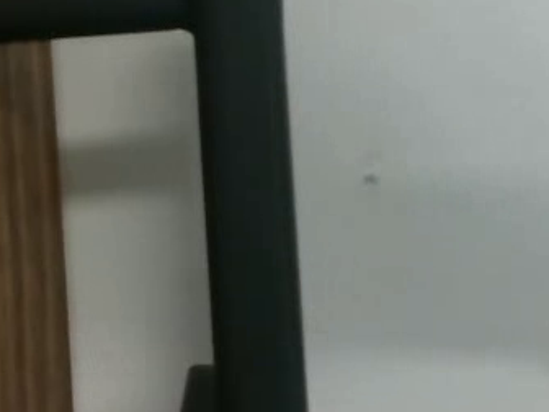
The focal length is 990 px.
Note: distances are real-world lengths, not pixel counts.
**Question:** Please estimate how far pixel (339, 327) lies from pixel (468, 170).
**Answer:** I'd say 1.9 inches.

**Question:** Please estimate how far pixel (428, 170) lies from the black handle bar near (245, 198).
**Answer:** I'd say 4.6 inches.

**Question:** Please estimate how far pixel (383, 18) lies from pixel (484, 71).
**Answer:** I'd say 1.1 inches.

